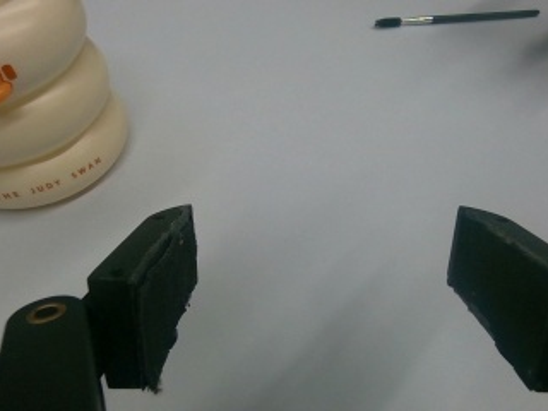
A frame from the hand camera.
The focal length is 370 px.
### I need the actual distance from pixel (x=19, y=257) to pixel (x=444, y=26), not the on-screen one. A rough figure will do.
About 38 cm.

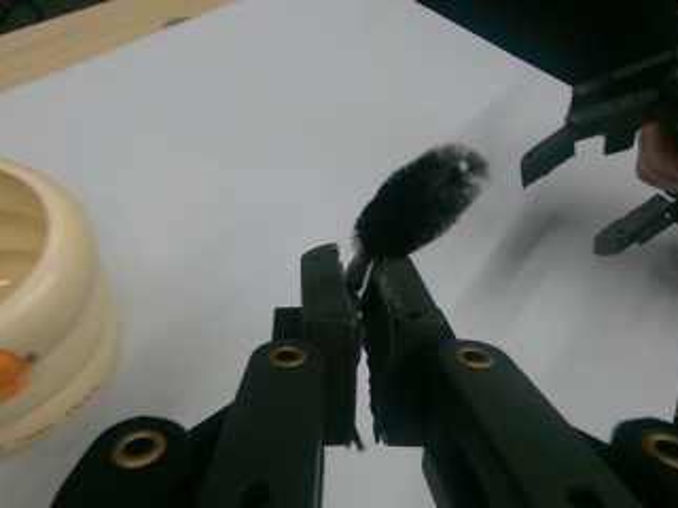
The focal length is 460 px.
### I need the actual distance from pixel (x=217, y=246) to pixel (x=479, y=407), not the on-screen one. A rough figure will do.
About 25 cm.

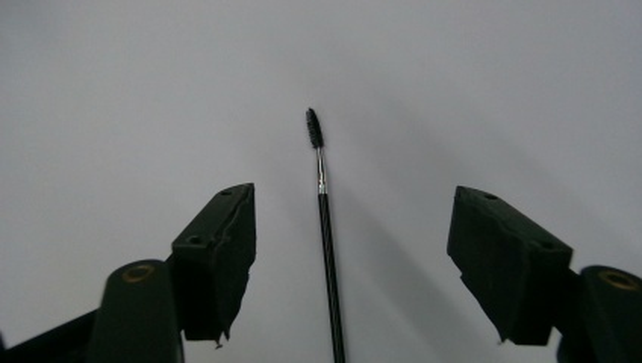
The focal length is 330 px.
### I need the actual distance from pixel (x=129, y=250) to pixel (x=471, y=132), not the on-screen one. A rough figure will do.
About 22 cm.

